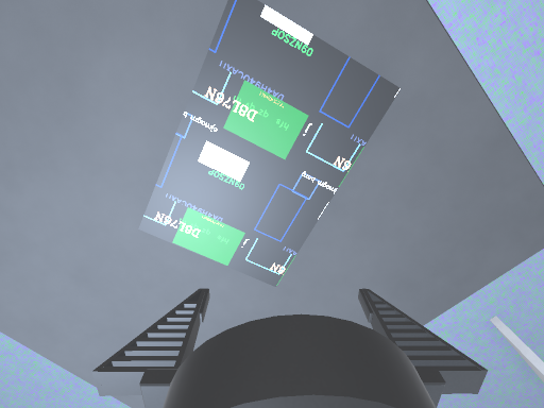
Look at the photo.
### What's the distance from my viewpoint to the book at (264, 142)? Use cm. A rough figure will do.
About 24cm

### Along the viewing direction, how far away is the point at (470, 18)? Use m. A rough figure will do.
About 0.92m

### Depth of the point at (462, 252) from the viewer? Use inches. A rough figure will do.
About 13in

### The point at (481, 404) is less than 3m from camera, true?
Yes

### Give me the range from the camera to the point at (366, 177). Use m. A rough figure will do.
About 0.29m

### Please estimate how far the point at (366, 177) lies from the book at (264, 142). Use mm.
About 112mm

